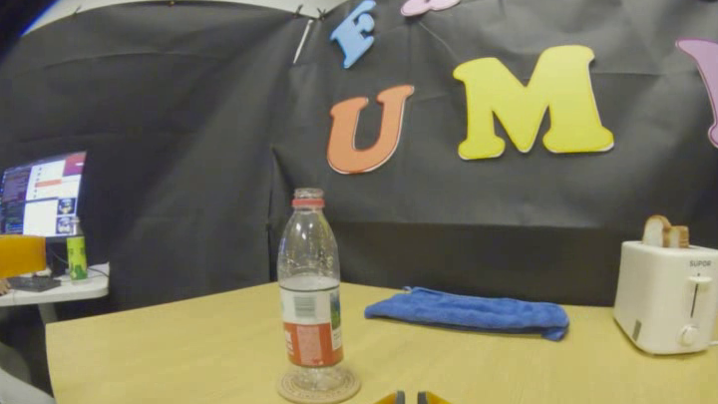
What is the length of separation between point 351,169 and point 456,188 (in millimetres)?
356

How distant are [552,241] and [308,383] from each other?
53.2 cm

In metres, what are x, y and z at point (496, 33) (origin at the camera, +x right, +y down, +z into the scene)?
(0.334, -0.547, 0.697)

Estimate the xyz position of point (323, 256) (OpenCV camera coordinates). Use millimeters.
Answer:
(-34, 56, 289)

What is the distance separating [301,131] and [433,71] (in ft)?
1.789

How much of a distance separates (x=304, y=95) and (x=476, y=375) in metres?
1.205

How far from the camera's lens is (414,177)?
80.0 cm

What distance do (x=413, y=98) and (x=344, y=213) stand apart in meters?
0.429

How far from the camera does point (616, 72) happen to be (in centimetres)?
45.9

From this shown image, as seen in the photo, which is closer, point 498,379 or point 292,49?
point 498,379

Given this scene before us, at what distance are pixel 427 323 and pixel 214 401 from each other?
37.3 cm

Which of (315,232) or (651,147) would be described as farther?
(651,147)

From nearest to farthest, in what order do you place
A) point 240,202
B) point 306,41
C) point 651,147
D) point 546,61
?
point 651,147, point 546,61, point 240,202, point 306,41

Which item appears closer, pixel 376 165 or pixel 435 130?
pixel 435 130

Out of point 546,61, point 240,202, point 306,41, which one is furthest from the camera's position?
point 306,41

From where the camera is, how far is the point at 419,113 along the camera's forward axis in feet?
2.713

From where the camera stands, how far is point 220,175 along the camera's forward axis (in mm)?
1112

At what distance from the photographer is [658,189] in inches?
15.44

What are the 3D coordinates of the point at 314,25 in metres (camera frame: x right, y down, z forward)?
(-0.258, -0.982, 1.312)

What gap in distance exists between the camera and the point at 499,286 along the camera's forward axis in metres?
0.607

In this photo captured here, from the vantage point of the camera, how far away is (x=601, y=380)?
214mm

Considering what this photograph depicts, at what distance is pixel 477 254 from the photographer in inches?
25.58

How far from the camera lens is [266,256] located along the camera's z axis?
1.156 meters
